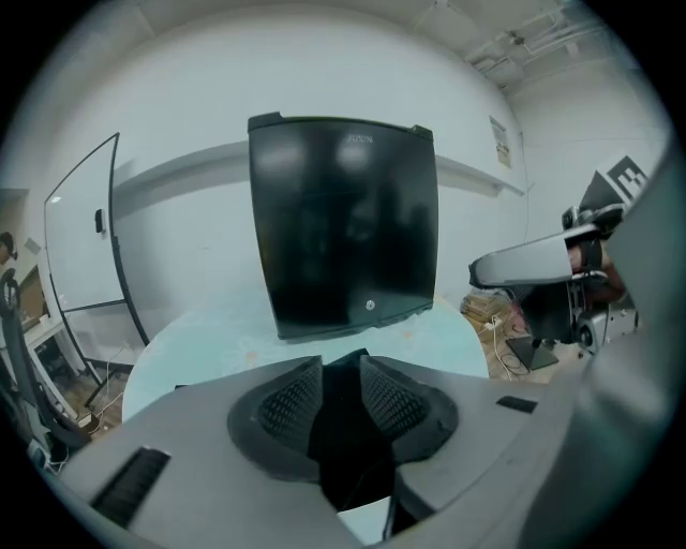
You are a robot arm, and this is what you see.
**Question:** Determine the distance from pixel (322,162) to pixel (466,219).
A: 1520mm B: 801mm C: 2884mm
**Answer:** A

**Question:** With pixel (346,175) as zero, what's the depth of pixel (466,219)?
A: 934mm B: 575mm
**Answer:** A

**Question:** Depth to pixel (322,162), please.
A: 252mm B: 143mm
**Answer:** A

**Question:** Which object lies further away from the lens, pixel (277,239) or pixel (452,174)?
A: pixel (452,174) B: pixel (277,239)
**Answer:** A

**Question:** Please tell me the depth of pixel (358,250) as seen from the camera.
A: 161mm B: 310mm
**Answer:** B

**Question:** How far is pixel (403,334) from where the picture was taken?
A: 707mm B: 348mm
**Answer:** B

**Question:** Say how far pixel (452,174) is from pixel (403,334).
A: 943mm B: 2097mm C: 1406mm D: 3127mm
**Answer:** C

